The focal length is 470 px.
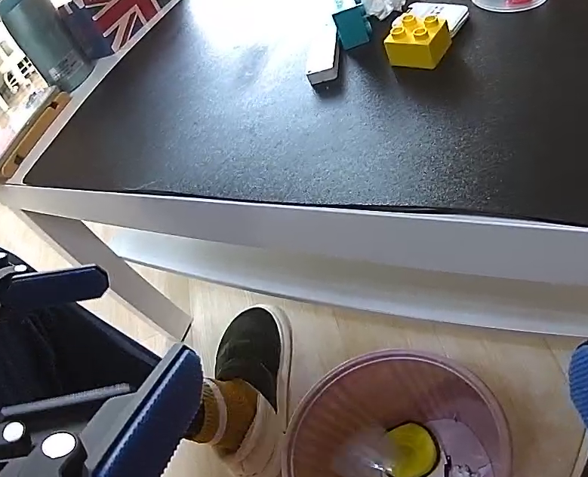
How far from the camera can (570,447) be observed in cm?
45.8

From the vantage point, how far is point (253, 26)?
0.403 meters

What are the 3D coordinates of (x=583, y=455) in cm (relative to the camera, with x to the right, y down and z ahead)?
(33.2, 26.9, 43.2)

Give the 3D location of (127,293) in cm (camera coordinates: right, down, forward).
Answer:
(-26.4, 8.6, 69.8)

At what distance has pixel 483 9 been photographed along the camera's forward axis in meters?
0.283

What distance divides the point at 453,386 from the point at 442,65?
1.025 feet

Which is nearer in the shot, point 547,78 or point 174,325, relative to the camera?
point 547,78

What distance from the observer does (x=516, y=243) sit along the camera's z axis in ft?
0.619

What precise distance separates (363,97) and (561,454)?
492mm

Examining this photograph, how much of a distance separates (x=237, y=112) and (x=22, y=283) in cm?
18.6

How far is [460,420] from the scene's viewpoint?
0.530 metres

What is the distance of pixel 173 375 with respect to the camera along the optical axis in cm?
10.2

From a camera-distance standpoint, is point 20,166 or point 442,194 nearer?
point 442,194

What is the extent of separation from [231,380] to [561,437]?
17.23 inches

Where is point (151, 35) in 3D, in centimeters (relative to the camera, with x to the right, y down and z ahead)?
(-18.6, -24.5, 51.9)

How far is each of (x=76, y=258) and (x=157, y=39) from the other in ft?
1.038

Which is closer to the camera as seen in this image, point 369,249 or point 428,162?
point 428,162

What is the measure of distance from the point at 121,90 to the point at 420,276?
14.37 inches

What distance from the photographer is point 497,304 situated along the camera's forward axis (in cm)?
40.6

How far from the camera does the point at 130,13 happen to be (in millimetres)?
543

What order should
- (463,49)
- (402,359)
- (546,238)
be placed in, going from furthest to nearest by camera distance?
1. (402,359)
2. (463,49)
3. (546,238)

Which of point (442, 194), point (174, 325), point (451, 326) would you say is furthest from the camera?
point (174, 325)

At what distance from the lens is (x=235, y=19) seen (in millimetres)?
436
